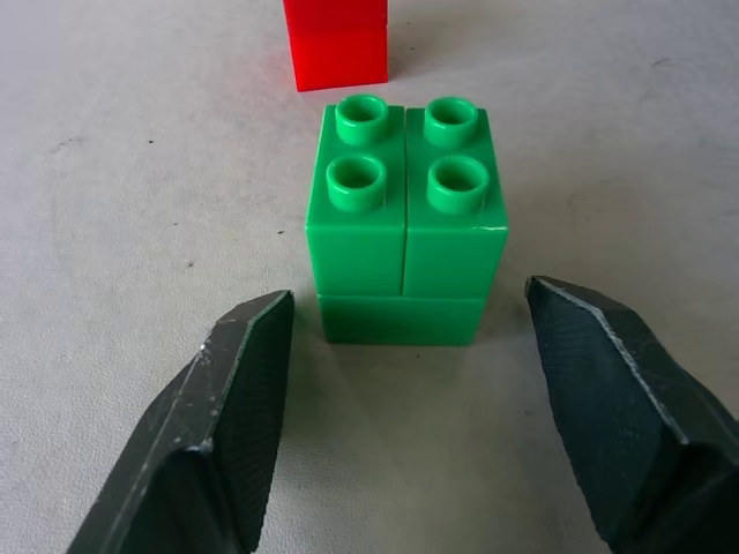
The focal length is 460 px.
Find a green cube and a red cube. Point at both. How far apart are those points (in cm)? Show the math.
Green cube: pixel (411, 248), depth ~ 7.6 cm
Red cube: pixel (337, 46), depth ~ 14.1 cm
Gap across the image ~ 7.0 cm
Depth gap = 14.1 - 7.6 = 6.5 cm
Distance = sqrt(gap across the image**2 + depth gap**2) = sqrt(7.0**2 + 6.5**2) = 9.6 cm
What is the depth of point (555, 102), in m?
0.145
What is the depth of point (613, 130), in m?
0.137
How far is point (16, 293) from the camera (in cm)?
10.8
